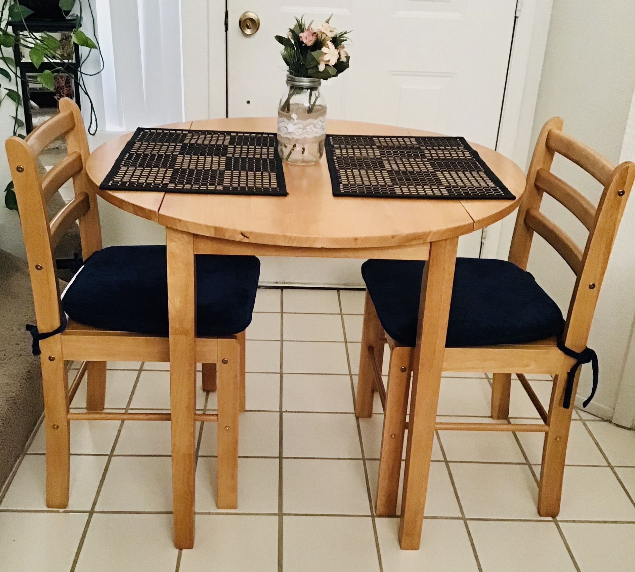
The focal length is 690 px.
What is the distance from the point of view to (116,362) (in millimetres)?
2373

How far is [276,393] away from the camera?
87.0 inches

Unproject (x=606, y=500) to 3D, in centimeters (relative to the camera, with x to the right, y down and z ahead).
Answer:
(76, 57, 184)

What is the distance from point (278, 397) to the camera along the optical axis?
7.19 ft

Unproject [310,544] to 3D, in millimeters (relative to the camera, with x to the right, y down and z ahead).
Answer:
(-16, 614, 1648)

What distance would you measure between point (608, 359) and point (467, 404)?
17.7 inches

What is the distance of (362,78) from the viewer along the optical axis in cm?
257

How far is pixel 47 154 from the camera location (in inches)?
104

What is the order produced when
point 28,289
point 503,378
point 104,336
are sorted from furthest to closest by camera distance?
point 28,289 → point 503,378 → point 104,336

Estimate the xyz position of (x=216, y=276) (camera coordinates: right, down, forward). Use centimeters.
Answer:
(-25, -2, 172)

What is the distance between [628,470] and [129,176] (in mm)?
1554

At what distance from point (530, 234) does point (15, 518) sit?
149cm

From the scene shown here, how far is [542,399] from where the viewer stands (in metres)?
2.27

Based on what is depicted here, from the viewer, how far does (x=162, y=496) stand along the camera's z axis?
1777 millimetres

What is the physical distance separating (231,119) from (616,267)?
1.23m

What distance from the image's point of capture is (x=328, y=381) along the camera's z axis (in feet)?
7.49

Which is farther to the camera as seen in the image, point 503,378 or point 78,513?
point 503,378

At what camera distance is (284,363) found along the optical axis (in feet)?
7.76

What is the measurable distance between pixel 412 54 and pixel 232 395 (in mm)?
1544

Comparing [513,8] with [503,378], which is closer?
[503,378]

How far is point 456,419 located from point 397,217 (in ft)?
3.10

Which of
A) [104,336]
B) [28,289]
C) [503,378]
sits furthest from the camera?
[28,289]
